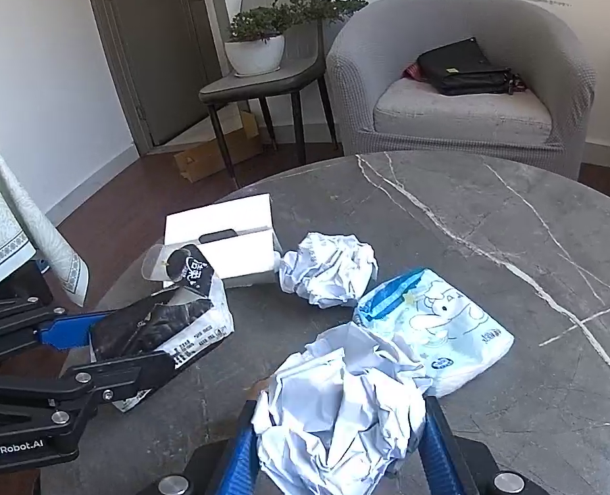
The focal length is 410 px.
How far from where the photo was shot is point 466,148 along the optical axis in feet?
3.23

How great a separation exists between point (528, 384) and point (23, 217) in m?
0.76

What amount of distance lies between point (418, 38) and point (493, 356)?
4.525 ft

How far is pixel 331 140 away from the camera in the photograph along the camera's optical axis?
1841 mm

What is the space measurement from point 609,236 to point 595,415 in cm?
16.9

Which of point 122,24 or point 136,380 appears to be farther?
point 122,24

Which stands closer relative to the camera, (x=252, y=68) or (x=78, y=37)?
(x=252, y=68)

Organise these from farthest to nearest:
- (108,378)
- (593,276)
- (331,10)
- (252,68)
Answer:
(252,68)
(331,10)
(593,276)
(108,378)

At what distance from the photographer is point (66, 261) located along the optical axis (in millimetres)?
668

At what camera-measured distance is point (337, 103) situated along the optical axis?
106.2cm

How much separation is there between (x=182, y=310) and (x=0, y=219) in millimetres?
594

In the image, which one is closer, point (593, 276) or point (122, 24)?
point (593, 276)

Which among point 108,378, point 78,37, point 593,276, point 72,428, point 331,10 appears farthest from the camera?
point 78,37

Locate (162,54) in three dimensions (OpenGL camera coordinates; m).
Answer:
(-0.935, 1.274, -2.300)

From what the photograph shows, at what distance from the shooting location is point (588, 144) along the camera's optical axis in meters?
1.33

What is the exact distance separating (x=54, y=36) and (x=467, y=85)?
202.8 centimetres

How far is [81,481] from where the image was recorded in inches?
6.80

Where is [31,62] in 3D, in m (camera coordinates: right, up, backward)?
(-1.412, 1.005, -1.572)

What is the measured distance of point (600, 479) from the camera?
12.2 centimetres

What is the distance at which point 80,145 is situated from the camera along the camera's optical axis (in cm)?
197.9

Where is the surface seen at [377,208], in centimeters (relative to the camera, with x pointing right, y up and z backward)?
(5.9, 3.3, -32.9)

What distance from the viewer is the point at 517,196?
31.2cm

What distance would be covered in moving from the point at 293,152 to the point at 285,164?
0.12m
